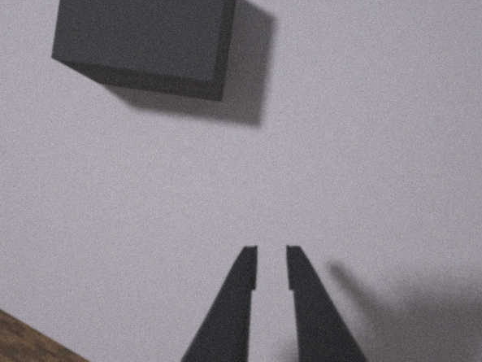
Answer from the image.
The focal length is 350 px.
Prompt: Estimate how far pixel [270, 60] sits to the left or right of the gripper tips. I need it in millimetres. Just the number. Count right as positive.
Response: -1

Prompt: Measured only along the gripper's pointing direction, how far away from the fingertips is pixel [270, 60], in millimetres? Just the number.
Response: 80

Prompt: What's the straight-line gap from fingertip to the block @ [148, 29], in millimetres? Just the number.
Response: 104

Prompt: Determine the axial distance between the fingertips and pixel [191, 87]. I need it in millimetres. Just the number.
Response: 46

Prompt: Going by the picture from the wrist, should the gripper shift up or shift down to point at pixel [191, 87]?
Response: up

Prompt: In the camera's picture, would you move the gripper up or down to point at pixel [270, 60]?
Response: up

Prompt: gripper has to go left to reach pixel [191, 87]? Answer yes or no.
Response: yes

